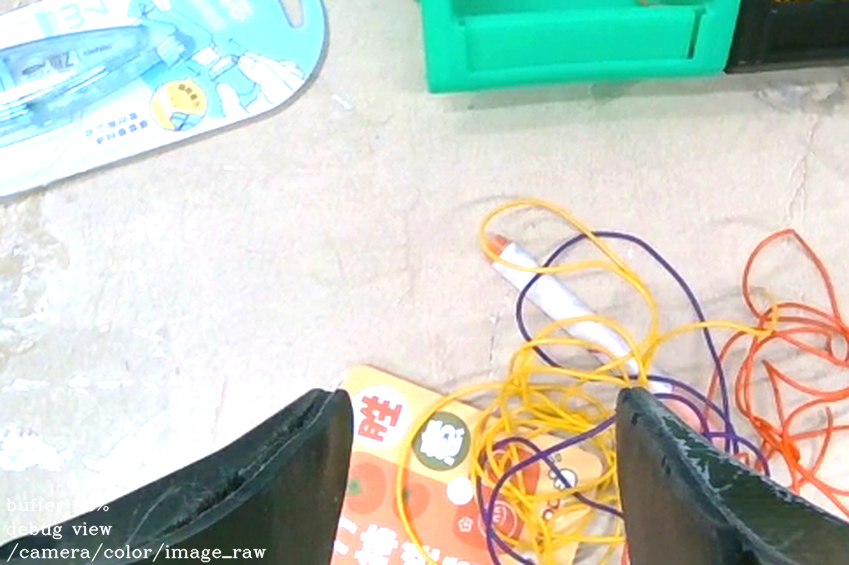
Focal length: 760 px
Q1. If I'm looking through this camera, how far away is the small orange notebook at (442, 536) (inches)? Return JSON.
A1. {"result_in": 10.8}

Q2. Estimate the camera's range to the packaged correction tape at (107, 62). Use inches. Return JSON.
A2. {"result_in": 11.1}

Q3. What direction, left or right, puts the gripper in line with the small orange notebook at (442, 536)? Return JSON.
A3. {"result": "left"}

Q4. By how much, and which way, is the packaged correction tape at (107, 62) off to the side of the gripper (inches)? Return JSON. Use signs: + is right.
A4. {"right_in": -5.8}

